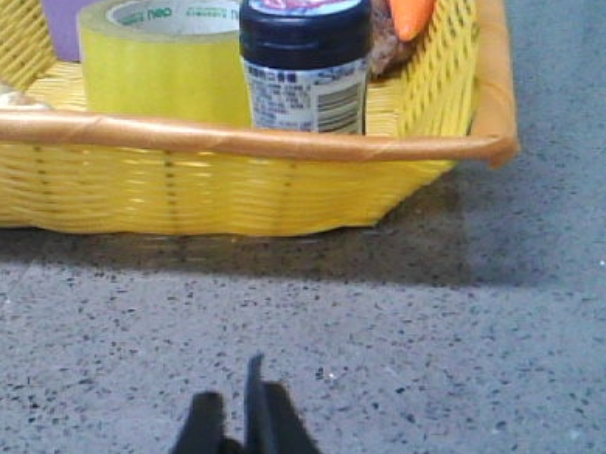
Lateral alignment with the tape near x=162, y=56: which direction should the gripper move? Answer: Left.
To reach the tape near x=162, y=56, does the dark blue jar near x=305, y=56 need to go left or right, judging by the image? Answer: Left.
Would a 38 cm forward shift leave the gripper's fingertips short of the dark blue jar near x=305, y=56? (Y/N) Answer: N.
